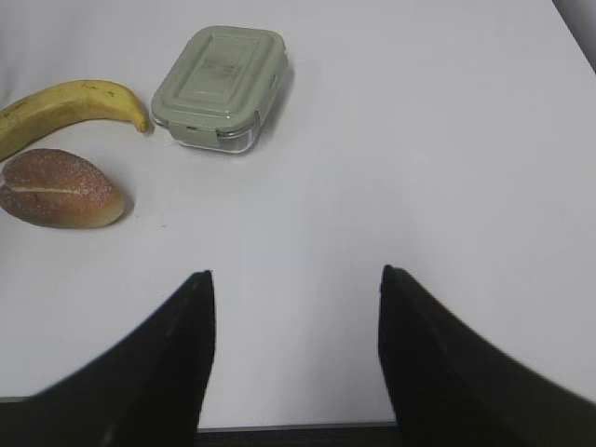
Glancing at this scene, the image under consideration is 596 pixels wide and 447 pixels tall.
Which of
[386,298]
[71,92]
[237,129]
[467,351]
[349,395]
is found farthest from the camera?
[71,92]

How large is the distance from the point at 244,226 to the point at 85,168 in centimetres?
14.0

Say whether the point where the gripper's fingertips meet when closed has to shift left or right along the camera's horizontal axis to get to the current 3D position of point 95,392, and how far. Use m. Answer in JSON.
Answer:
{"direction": "left", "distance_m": 0.029}

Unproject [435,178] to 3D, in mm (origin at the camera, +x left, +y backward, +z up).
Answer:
(-121, -409, 25)

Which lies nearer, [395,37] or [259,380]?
[259,380]

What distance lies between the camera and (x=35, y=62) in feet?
1.822

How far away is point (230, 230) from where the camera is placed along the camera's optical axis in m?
0.397

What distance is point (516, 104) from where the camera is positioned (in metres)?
0.450

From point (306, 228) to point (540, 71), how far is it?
301mm

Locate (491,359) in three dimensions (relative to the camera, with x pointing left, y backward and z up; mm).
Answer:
(-32, -78, -26)

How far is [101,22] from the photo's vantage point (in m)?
0.591

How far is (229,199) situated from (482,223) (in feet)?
0.719

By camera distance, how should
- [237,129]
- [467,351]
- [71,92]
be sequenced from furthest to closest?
1. [71,92]
2. [237,129]
3. [467,351]

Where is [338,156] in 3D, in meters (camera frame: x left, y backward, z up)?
(-0.036, -0.433, 0.047)

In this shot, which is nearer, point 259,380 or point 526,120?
point 259,380

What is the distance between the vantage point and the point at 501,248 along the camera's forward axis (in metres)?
0.365

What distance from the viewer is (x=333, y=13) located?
1.841 feet

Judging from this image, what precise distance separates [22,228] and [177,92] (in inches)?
7.33

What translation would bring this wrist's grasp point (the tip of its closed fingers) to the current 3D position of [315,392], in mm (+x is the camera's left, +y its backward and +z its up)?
(-11, -195, -103)

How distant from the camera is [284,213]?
0.401 meters

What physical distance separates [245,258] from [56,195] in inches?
6.22

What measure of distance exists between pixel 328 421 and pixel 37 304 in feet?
0.816

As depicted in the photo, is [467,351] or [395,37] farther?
[395,37]

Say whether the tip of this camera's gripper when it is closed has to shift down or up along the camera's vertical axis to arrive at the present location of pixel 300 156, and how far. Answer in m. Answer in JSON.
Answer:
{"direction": "up", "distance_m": 0.073}

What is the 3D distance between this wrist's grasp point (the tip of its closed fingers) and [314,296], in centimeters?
23.9

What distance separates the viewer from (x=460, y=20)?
534 millimetres

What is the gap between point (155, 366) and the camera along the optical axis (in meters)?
0.076
